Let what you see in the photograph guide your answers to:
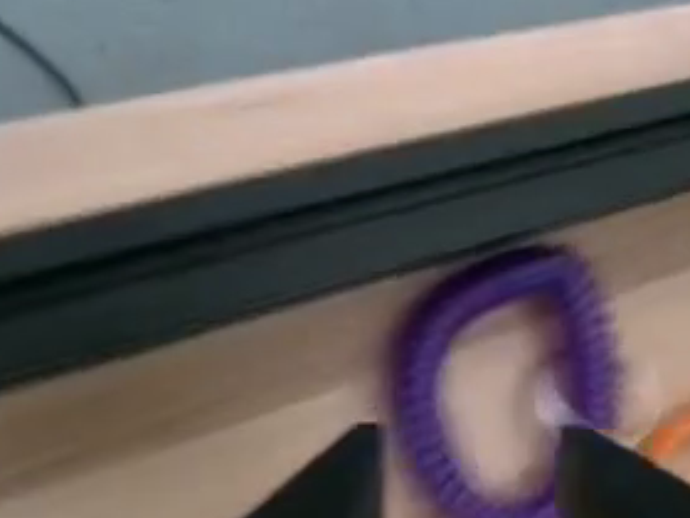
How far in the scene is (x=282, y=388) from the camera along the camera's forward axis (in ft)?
0.451

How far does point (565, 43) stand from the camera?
6.78 inches

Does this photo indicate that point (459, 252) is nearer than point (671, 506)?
No

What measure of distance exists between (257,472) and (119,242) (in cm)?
4.5

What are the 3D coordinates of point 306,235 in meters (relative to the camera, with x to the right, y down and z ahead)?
(-0.006, -0.003, 0.128)

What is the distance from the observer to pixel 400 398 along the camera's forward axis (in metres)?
0.142

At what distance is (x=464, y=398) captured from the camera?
146 millimetres

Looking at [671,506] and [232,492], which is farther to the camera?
[232,492]

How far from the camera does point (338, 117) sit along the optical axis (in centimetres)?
15.4

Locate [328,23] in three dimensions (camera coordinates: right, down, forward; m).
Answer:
(-0.017, -0.298, 1.053)

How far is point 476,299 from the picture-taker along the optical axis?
0.146 m

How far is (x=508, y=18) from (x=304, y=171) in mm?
1081

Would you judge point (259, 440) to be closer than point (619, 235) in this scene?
Yes

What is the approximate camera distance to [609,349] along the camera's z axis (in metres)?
0.154

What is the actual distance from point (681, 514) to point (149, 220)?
0.271 feet

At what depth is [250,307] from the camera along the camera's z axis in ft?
0.406

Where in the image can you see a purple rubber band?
(501, 395)
